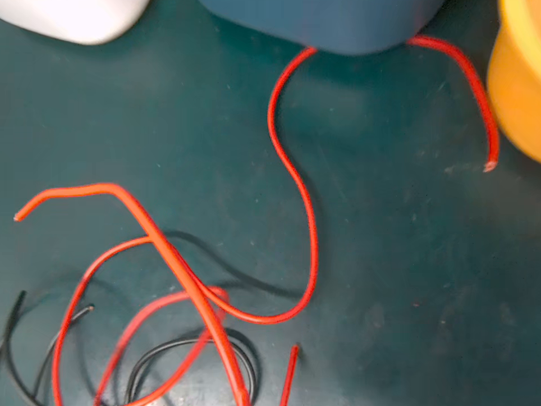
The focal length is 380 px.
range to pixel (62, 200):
23 cm
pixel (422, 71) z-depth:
20 cm
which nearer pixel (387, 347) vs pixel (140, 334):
pixel (387, 347)
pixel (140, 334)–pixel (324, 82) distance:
16 cm
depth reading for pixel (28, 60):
27 cm
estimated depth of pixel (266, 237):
19 cm
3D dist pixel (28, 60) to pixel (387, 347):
29 cm
